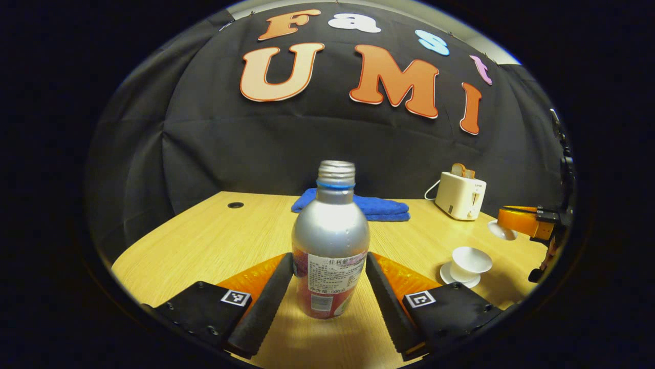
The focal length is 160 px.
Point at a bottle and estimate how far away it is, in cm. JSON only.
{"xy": [330, 237], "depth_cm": 9.5}
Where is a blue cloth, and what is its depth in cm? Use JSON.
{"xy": [383, 210], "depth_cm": 38.9}
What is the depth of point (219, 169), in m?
0.456
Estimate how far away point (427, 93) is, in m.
0.397
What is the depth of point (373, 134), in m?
0.455
